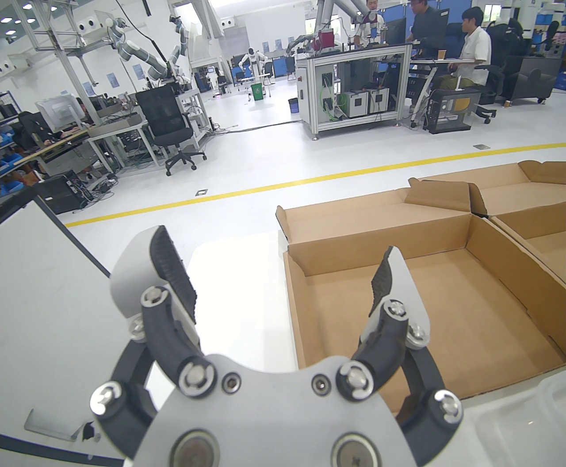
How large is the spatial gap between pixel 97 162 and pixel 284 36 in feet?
16.845

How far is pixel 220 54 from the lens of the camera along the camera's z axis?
5.436 meters

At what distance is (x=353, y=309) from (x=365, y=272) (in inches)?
2.96

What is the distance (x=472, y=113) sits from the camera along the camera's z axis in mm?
2640

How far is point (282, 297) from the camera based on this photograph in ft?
1.201

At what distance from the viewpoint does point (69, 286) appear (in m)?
0.424

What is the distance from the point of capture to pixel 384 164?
2.080 meters

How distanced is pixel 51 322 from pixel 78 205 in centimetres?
313.7

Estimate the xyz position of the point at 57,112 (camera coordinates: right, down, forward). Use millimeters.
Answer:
(-3171, -1793, 2780)

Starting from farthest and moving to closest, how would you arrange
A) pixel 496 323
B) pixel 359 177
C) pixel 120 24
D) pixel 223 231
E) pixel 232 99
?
1. pixel 232 99
2. pixel 120 24
3. pixel 359 177
4. pixel 223 231
5. pixel 496 323

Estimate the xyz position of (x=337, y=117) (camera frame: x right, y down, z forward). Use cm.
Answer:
(83.6, -162.0, 284.0)

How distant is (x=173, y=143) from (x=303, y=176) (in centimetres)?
176.8

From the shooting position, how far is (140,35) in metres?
2.954

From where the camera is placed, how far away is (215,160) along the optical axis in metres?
2.904

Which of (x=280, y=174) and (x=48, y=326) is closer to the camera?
(x=48, y=326)

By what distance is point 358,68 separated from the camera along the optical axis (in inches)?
110.86

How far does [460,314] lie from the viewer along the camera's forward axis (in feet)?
0.903

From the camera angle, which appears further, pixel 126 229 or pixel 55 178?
pixel 55 178

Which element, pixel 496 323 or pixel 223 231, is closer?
pixel 496 323

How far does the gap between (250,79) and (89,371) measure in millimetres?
7156

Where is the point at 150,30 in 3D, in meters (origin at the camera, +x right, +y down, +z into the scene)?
(-2.008, -3.290, 3.107)

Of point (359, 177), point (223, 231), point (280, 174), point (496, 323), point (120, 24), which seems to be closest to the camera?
point (496, 323)

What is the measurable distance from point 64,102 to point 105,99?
635 mm
